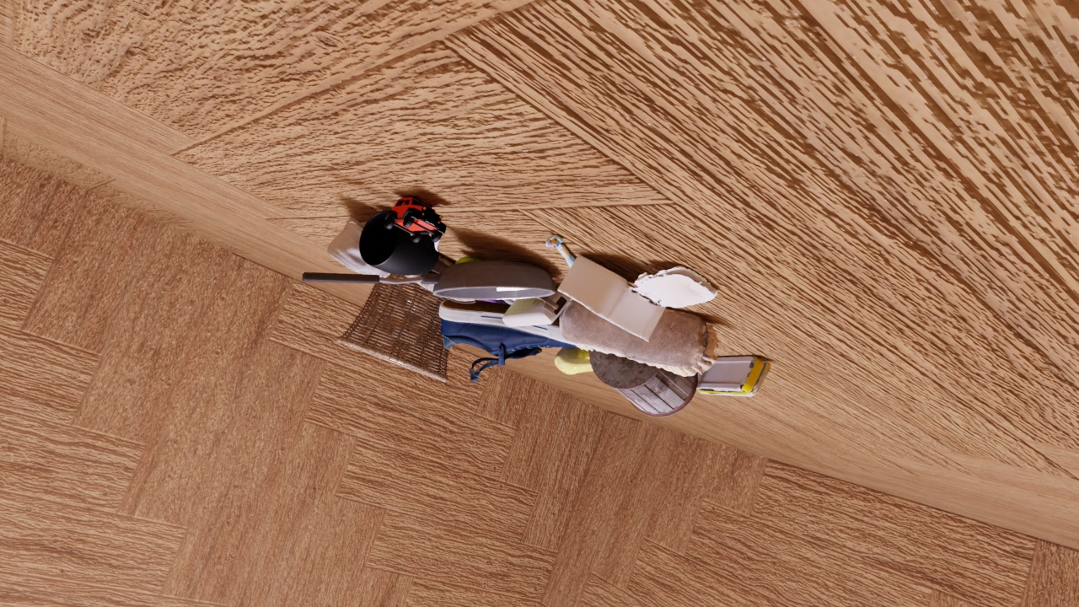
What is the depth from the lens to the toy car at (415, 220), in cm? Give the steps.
Edge pixels: (393, 205), (445, 232)
True span across the view ≈ 7.4 cm
Span in the image = √((445 - 393)² + (232 - 205)²) = 59 px
Focal length ≈ 770 px
Distance = focal length × true span / span in the image = 770 × 7.4 / 59 = 96.6 cm
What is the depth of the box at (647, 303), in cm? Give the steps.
Edge pixels: (558, 288), (716, 292)
True span across the view ≈ 19.0 cm
Span in the image = √((716 - 558)² + (292 - 288)²) = 158 px
Distance = focal length × true span / span in the image = 770 × 19.0 / 158 = 92.6 cm
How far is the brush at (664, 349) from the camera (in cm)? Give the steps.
Edge pixels: (560, 313), (714, 355)
True span across the view ≈ 23.3 cm
Span in the image = √((714 - 560)² + (355 - 313)²) = 160 px
Distance = focal length × true span / span in the image = 770 × 23.3 / 160 = 112.1 cm
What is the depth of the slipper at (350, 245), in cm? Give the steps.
Edge pixels: (351, 219), (380, 276)
True span across the view ≈ 10.3 cm
Span in the image = √((380 - 351)² + (276 - 219)²) = 64 px
Distance = focal length × true span / span in the image = 770 × 10.3 / 64 = 123.9 cm
